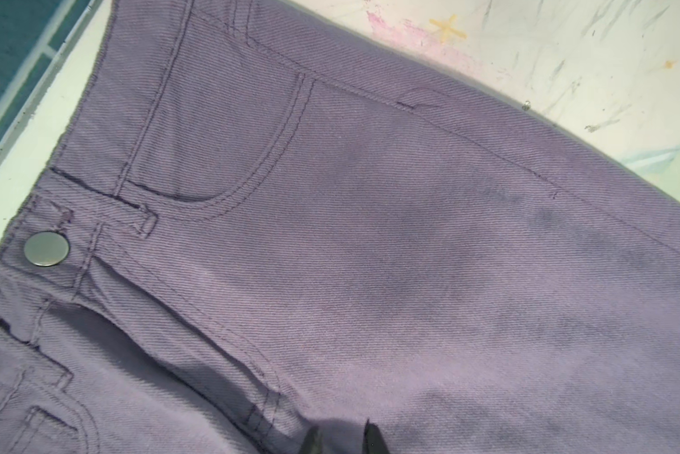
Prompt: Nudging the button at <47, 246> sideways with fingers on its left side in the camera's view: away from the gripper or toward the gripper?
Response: toward the gripper

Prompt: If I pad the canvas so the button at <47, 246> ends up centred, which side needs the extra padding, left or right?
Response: left

